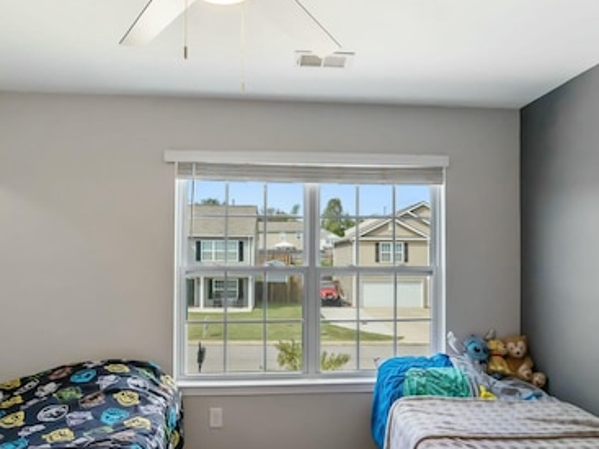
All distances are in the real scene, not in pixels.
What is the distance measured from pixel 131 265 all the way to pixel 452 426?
80.0 inches

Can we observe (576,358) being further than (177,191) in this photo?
No

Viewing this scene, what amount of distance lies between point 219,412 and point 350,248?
4.40 feet

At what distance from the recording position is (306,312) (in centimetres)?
297

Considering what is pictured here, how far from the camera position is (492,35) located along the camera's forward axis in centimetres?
206

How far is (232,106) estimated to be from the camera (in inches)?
115

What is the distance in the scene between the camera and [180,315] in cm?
288

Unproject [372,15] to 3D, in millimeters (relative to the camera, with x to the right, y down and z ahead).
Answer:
(307, -864, 1914)

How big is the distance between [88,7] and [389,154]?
1.85 metres

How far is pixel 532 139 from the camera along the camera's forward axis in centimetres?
290

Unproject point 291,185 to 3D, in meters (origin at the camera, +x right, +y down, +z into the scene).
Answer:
(-0.05, -0.25, 3.01)

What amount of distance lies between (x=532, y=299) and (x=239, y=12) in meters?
2.41

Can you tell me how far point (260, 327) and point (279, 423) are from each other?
2.02ft

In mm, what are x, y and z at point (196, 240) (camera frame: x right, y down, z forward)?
(-677, 114, 2964)

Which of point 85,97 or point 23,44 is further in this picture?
point 85,97

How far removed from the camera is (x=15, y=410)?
226 cm

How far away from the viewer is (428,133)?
302 cm

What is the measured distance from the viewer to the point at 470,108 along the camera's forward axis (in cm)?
305

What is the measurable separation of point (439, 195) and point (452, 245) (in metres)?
0.36

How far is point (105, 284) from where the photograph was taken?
2.77 m

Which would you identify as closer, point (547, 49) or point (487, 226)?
point (547, 49)
